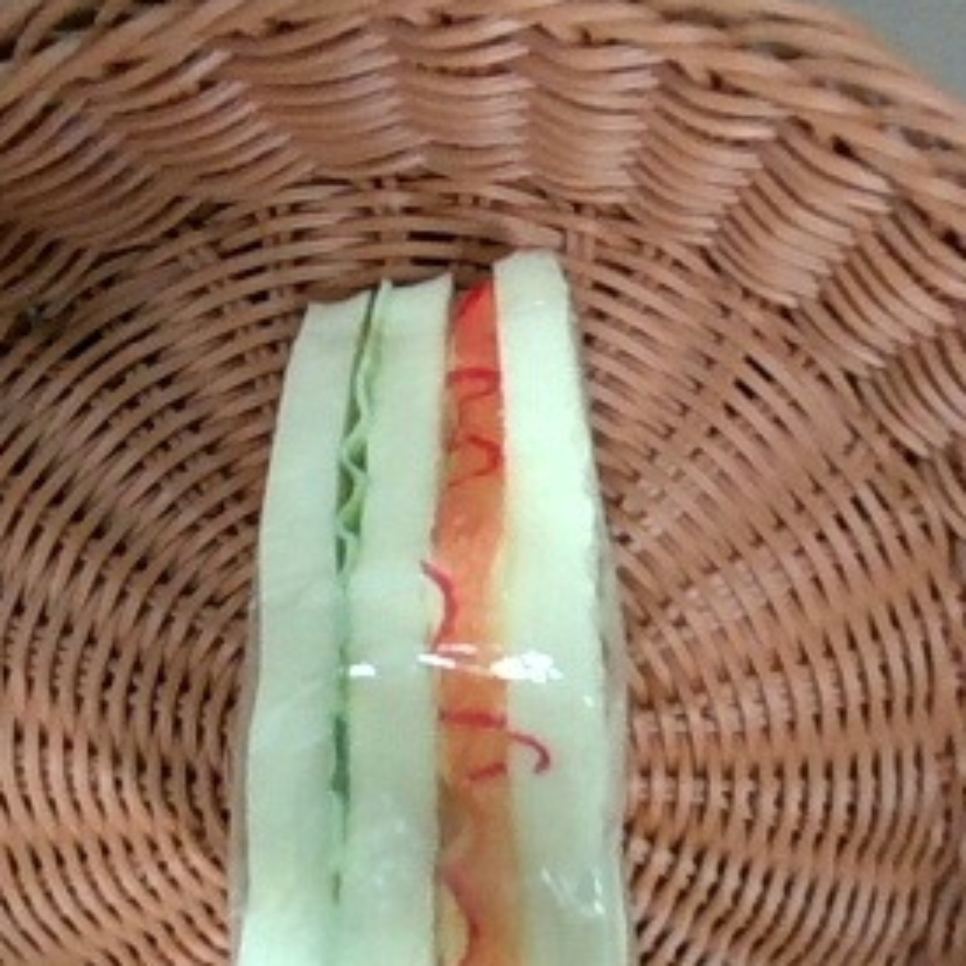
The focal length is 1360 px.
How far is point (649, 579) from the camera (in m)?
0.250
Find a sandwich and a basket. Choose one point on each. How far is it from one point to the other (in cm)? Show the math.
Sandwich: pixel (425, 813), depth ≈ 17.3 cm
Basket: pixel (950, 533), depth ≈ 25.5 cm
Difference in the image plane ≈ 10.0 cm
Depth difference = 25.5 − 17.3 = 8.2 cm
Total distance = √(difference in the image plane² + depth difference²) = √(10.0² + 8.2²) = 12.9 cm
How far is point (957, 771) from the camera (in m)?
0.262
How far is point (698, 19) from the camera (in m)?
0.197
